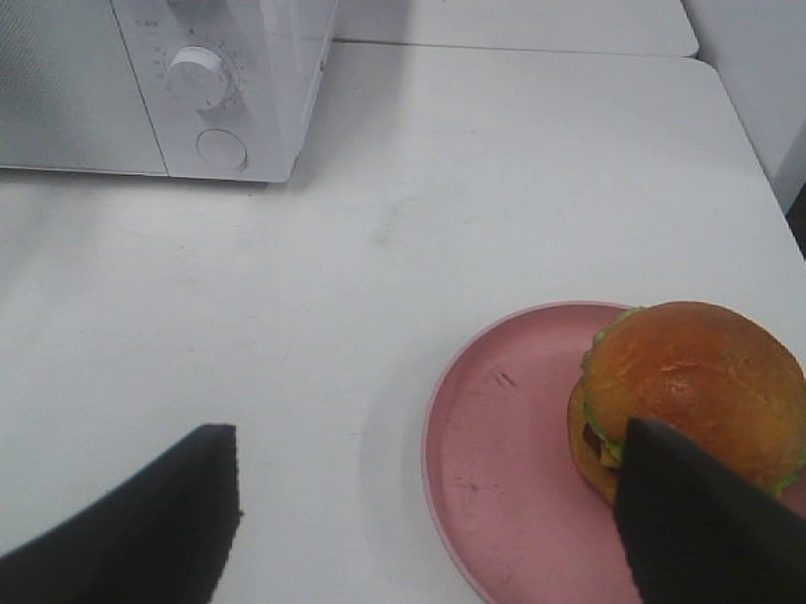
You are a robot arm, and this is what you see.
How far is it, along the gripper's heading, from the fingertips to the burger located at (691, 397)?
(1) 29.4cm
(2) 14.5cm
2

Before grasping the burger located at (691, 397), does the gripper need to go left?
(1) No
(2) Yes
1

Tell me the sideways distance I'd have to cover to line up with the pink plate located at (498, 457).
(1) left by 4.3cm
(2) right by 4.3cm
2

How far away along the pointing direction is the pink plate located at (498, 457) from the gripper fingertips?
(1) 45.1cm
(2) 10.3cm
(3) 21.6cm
3

